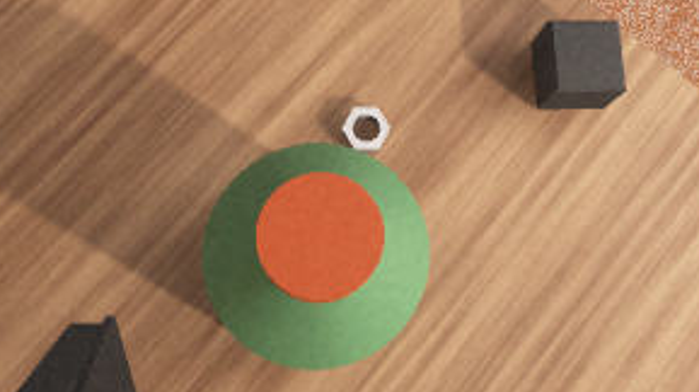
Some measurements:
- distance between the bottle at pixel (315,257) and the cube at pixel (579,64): 16.5 cm
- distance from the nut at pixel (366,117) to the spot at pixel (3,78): 13.7 cm
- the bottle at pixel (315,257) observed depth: 20.9 cm
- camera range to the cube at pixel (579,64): 32.9 cm
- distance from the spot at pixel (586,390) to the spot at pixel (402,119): 12.6 cm
